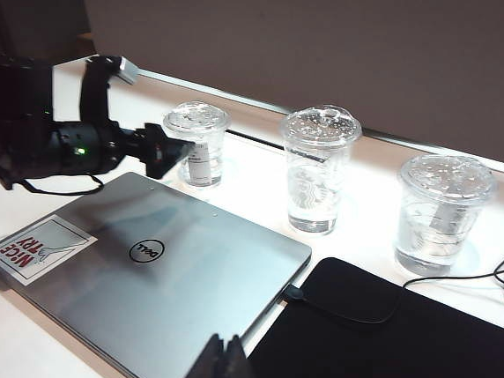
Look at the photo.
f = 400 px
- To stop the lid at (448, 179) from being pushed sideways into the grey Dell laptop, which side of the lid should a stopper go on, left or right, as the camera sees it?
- Left
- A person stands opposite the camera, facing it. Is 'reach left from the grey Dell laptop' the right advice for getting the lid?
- Yes
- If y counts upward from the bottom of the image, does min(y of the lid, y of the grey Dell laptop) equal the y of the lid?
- No
